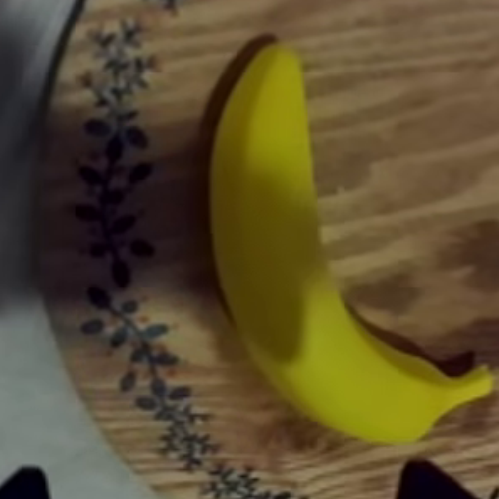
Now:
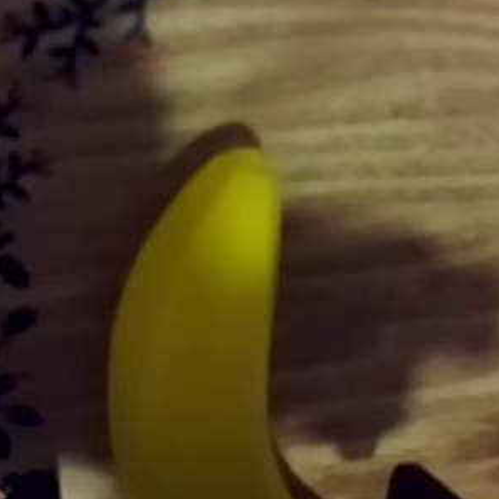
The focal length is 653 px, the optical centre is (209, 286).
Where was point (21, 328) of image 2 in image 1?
[141, 177]
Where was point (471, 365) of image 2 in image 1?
[434, 190]
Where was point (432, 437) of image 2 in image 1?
[418, 248]
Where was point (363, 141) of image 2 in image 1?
[343, 42]
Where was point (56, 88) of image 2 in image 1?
[163, 16]
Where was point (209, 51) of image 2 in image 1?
out of view
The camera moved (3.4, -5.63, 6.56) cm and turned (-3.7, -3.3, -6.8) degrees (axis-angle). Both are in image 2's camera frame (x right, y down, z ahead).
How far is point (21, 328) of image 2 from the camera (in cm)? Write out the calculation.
Same point in image 1: (141, 177)
Lens distortion: too large to triangulate
Depth by eye ≈ 13.3 cm
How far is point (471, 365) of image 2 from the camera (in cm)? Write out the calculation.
Same point in image 1: (434, 190)
Lens distortion: too large to triangulate
Depth by eye ≈ 14.6 cm
